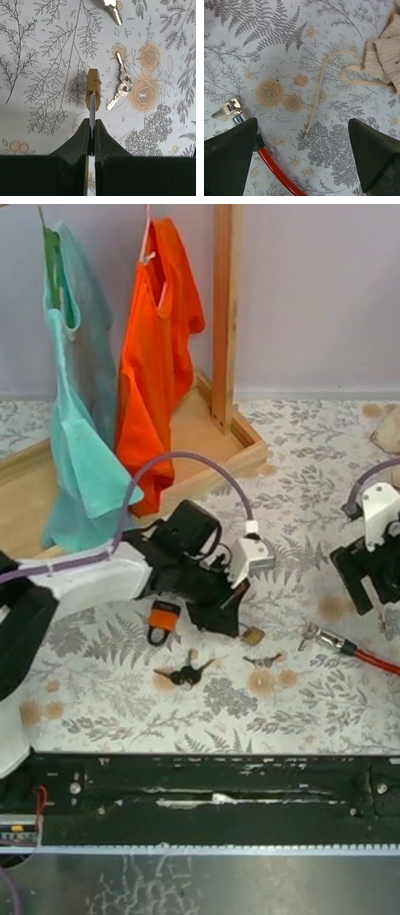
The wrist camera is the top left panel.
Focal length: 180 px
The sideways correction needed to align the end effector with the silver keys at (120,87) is 1.1 in to the right.
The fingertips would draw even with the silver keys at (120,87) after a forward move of 1.9 in.
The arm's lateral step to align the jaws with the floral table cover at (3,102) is 3.1 in to the left.
